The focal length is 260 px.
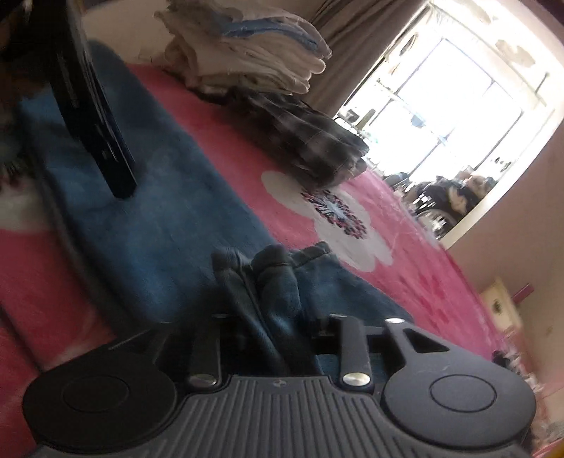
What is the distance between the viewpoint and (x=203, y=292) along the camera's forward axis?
15.4 cm

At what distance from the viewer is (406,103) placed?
2318mm

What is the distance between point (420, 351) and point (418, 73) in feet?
10.374

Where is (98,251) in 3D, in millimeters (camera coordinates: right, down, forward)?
(-106, 5, 126)

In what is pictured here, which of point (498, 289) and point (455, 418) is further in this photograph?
point (498, 289)

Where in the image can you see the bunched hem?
(275, 275)

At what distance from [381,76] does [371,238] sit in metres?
2.627

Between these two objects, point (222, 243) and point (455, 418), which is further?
point (222, 243)

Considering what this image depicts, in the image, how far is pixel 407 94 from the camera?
7.524ft

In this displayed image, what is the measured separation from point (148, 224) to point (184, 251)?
31 millimetres

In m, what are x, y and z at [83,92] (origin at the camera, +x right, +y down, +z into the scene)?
(-0.093, -0.071, 0.083)

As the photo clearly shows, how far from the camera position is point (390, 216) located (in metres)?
0.573

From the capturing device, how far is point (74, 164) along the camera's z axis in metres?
0.153

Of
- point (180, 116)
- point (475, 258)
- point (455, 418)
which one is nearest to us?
point (455, 418)

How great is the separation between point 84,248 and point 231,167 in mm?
213

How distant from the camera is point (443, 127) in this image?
7.540 ft

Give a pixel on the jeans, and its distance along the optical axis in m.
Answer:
(141, 218), 0.162 m

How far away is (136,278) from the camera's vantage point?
13.2cm

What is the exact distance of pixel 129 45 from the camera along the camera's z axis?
85.0cm
